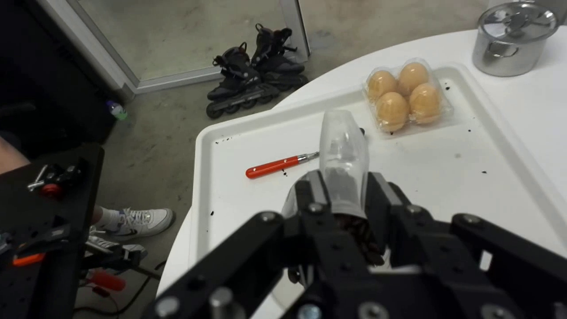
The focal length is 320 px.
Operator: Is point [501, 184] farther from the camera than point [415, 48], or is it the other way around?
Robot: Point [415, 48]
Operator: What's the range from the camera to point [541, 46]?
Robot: 46.2 centimetres
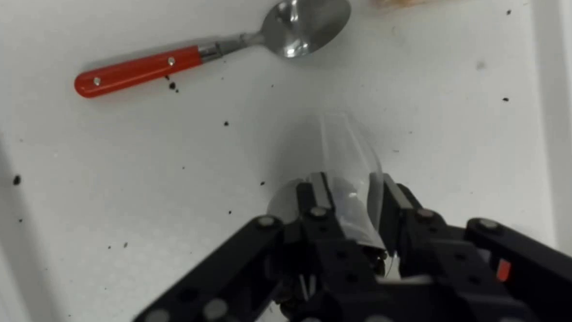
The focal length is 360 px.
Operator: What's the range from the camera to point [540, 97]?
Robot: 30.0 centimetres
